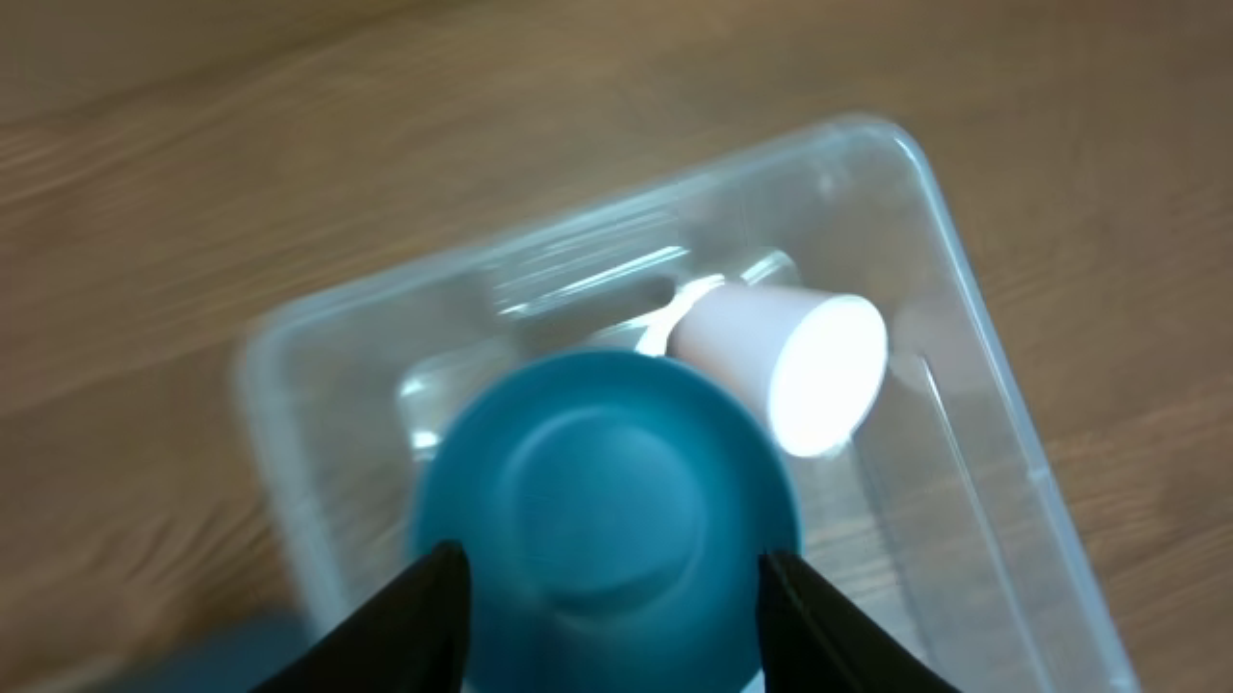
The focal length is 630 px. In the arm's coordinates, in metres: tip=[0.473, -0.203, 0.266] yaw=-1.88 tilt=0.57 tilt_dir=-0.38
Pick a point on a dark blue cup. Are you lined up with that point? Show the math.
Dark blue cup: at (605, 487)
Where the gripper would land: (595, 465)
Offset right in the picture ≈ 0.006 m
Offset up in the picture ≈ -0.012 m
Picture right, in the arm's axes = (cos(yaw), sin(yaw)) = (cos(-1.88), sin(-1.88)) = (-0.304, -0.953)
Picture up, in the arm's axes = (-sin(yaw), cos(yaw)) = (0.953, -0.304)
Move = offset right × picture right + offset up × picture up = 0.006 × (-0.304, -0.953) + (-0.012) × (0.953, -0.304) = (-0.013, -0.002) m
Goal = tip + move = (0.473, -0.203) + (-0.013, -0.002) = (0.460, -0.205) m
Distance to move = √((-0.013)² + (-0.002)²) = 0.013 m
Lined up (within 0.02 m)? 0.013 < 0.02, so yes
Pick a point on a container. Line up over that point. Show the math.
Container: at (939, 530)
Where the gripper would land: (595, 465)
Offset right in the picture ≈ 0.205 m
Offset up in the picture ≈ -0.041 m
Picture right, in the arm's axes = (cos(yaw), sin(yaw)) = (cos(-1.88), sin(-1.88)) = (-0.304, -0.953)
Picture up, in the arm's axes = (-sin(yaw), cos(yaw)) = (0.953, -0.304)
Move = offset right × picture right + offset up × picture up = 0.205 × (-0.304, -0.953) + (-0.041) × (0.953, -0.304) = (-0.101, -0.183) m
Goal = tip + move = (0.473, -0.203) + (-0.101, -0.183) = (0.372, -0.386) m
Distance to move = √((-0.101)² + (-0.183)²) = 0.209 m
Lined up before moving (within 0.02 m)? 0.209 ≥ 0.02, so no
